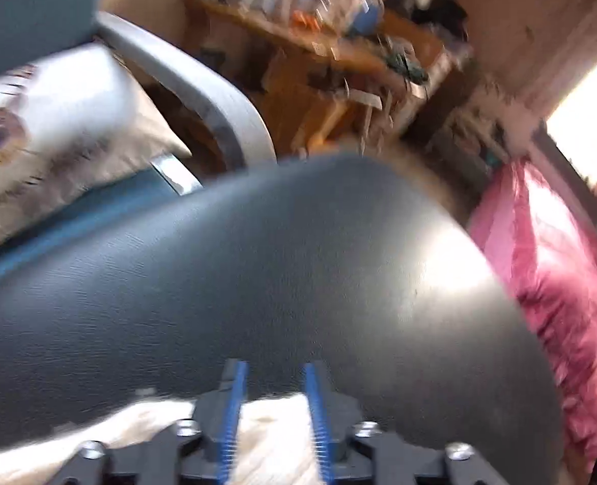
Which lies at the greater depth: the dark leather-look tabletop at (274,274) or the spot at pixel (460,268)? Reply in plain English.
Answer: That would be the spot at pixel (460,268).
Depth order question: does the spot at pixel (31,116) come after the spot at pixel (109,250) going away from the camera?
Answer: yes
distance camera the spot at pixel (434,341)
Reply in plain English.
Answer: 9.5 inches from the camera.
